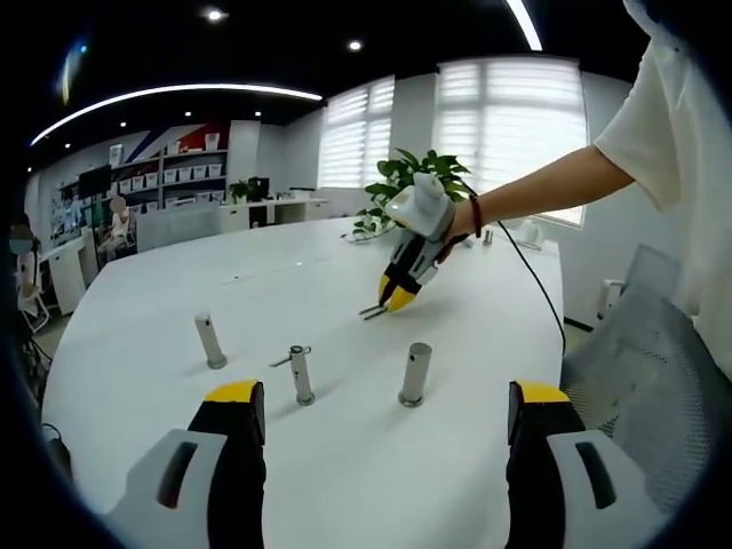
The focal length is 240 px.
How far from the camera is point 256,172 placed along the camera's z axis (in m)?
4.375

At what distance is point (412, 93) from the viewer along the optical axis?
2397 mm

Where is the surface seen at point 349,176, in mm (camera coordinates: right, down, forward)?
(-514, -1597, 3516)

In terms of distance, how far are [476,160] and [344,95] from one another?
270.1 centimetres

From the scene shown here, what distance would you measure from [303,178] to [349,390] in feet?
15.959

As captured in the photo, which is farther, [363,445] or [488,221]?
[488,221]

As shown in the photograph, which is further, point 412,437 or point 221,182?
point 221,182

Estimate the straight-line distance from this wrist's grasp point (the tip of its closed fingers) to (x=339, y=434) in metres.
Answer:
0.101

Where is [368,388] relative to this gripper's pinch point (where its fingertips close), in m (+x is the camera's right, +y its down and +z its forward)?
(-0.017, 0.052, 0.113)

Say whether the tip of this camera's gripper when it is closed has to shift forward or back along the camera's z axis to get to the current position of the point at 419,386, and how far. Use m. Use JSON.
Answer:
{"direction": "forward", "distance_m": 0.089}

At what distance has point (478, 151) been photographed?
7.009 ft

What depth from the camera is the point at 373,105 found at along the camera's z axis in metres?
2.910

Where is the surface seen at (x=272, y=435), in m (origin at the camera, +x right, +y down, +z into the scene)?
(-0.093, 0.132, 0.158)

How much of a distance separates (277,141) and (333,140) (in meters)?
1.959

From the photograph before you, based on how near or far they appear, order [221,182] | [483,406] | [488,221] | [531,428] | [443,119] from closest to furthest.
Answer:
[531,428]
[483,406]
[488,221]
[443,119]
[221,182]

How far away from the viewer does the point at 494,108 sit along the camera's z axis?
1859 millimetres

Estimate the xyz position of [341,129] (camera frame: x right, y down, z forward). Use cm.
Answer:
(-68.2, -248.5, 343.8)

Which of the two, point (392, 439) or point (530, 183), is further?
point (530, 183)

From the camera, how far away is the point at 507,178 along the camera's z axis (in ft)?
6.618

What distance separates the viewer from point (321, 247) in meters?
0.734

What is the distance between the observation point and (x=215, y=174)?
3682 millimetres

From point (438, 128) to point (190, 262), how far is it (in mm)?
2765

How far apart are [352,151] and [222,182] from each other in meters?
2.849

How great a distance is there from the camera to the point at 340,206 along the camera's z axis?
371.8 centimetres

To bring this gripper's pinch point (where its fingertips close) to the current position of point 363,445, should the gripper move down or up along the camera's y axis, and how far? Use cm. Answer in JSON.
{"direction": "down", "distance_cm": 7.7}

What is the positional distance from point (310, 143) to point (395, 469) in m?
4.988

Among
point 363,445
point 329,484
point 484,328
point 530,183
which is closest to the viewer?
point 329,484
